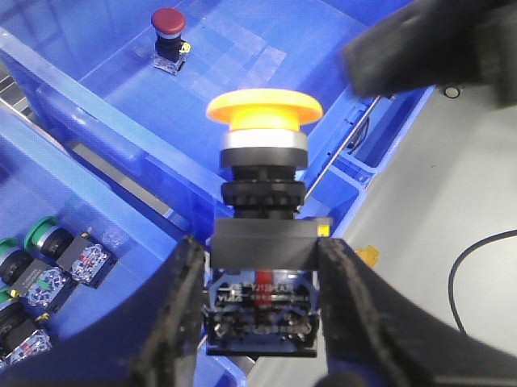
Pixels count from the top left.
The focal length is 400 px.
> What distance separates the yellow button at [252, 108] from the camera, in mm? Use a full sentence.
Seen from the camera, the yellow button at [252, 108] lies at a depth of 120 mm.
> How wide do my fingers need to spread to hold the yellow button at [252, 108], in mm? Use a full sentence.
The estimated width of the yellow button at [252, 108] is 11 mm.
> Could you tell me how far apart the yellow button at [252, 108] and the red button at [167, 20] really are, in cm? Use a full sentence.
The straight-line distance between the yellow button at [252, 108] and the red button at [167, 20] is 37.5 cm.
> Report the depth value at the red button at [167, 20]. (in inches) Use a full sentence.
The estimated depth of the red button at [167, 20] from the camera is 17.6 in.
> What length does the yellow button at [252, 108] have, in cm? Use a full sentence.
The longest measurement of the yellow button at [252, 108] is around 3.6 cm.
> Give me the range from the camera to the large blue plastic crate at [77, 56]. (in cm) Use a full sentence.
Along the camera's viewing axis, the large blue plastic crate at [77, 56] is 47.6 cm out.
